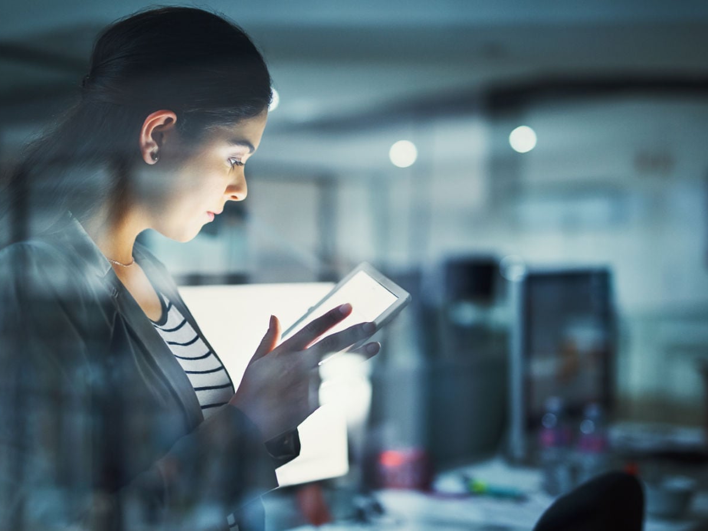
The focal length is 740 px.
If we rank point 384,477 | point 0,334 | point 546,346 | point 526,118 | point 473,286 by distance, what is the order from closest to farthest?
point 0,334, point 384,477, point 546,346, point 473,286, point 526,118

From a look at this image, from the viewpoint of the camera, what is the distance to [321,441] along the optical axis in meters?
1.01

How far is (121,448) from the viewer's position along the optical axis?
2.32ft

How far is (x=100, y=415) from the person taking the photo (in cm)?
71

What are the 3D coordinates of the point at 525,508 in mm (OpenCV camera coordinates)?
(321, 455, 1408)

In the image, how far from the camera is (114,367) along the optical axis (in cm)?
67

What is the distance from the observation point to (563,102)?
15.5 ft

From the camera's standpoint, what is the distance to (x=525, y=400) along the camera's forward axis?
194cm

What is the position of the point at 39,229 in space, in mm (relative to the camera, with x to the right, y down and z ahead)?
(-300, -34, 697)

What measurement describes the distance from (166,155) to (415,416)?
1.86 m

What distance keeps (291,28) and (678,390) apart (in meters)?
3.54

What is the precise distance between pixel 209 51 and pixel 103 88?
11cm

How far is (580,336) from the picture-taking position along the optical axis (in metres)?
2.08

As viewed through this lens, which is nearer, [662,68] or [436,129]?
[662,68]

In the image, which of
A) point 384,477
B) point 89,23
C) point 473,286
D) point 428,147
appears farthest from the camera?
point 428,147

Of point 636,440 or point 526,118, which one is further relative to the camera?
point 526,118

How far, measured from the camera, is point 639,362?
5206 mm

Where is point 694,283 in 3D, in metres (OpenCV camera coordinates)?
(2.26, 0.12, 5.04)

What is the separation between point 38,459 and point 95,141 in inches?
11.7

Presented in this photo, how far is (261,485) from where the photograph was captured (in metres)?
0.67

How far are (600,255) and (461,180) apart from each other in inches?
45.5

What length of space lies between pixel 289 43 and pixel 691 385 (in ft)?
11.3

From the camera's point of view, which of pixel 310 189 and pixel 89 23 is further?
pixel 310 189
